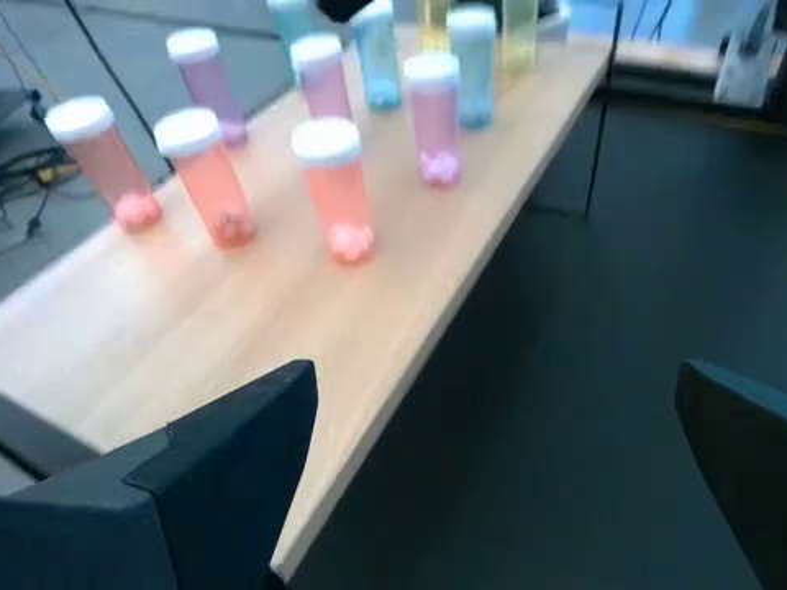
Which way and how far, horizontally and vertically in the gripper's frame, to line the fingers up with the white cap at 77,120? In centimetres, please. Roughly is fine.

left 18; up 5

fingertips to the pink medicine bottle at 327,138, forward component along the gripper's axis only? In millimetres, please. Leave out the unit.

124

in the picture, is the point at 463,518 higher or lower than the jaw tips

lower

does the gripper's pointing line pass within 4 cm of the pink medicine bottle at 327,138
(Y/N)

N

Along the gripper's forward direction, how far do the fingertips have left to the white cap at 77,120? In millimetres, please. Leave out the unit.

154

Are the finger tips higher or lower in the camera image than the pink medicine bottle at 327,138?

lower

